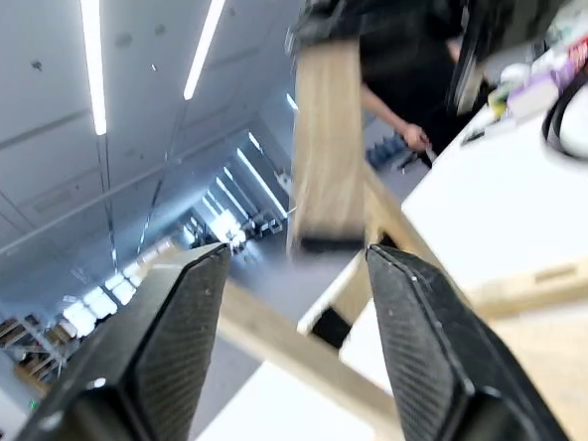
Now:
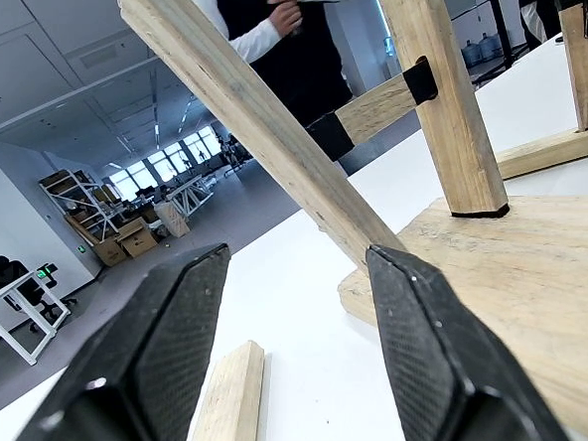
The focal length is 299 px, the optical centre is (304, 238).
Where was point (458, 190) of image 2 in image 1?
hidden
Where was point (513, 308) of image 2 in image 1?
out of view
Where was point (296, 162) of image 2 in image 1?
[311, 374]
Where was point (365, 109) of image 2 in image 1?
[351, 292]
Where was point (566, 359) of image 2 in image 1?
out of view
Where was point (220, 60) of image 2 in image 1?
[233, 307]
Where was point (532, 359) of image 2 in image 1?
out of view
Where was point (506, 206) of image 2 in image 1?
hidden
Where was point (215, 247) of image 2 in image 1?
on the gripper
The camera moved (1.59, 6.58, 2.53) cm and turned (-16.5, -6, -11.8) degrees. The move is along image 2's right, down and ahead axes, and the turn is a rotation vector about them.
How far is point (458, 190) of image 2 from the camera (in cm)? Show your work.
Same point in image 1: hidden, so can't triangulate
Estimated depth ≈ 22.8 cm
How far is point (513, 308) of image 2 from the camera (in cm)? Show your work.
Same point in image 1: out of view, so can't triangulate
Estimated depth ≈ 14.7 cm
